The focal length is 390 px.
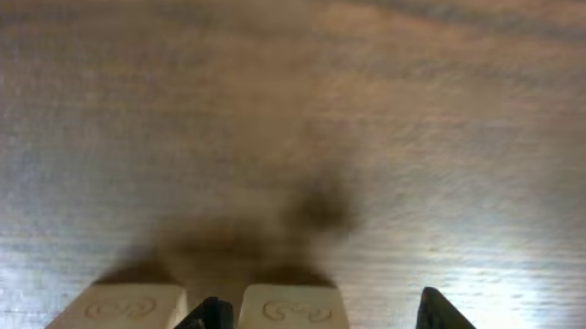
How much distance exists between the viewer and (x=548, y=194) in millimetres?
115

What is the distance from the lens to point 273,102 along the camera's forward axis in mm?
110

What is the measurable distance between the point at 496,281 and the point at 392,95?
69 millimetres

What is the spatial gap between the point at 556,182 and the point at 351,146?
6.4 cm

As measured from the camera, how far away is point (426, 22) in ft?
0.347

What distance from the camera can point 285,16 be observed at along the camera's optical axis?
0.106 m

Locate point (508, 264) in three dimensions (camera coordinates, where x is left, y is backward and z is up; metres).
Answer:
(-0.069, -0.119, -0.032)

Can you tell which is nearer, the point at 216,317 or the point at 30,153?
the point at 216,317

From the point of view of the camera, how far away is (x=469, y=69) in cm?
10.8

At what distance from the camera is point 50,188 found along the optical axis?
11.5 cm

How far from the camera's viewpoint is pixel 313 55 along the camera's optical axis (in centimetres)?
10.8

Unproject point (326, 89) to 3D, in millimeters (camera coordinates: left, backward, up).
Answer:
(-9, -109, 21)

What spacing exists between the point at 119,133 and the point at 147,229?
0.029 meters

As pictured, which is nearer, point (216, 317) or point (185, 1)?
point (216, 317)

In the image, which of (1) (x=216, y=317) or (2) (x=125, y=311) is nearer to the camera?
(1) (x=216, y=317)

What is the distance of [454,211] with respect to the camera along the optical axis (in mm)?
116

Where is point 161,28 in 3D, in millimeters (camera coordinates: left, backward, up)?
(35, -107, 36)

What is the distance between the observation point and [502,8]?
105 millimetres

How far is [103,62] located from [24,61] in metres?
0.021

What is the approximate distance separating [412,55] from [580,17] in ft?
0.158
